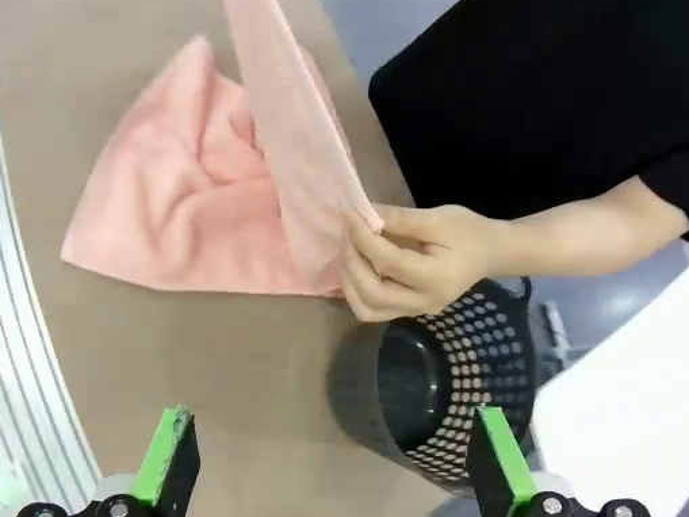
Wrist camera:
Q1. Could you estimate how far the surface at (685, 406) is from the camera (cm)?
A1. Approximately 108.0 cm

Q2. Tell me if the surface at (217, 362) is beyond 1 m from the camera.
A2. Nope

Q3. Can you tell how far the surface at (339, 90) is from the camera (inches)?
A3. Approximately 32.3 in

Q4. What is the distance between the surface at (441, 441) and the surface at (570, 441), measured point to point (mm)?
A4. Approximately 382 mm

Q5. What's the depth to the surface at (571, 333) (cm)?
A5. Approximately 221.1 cm

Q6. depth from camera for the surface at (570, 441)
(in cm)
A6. Approximately 86.1 cm

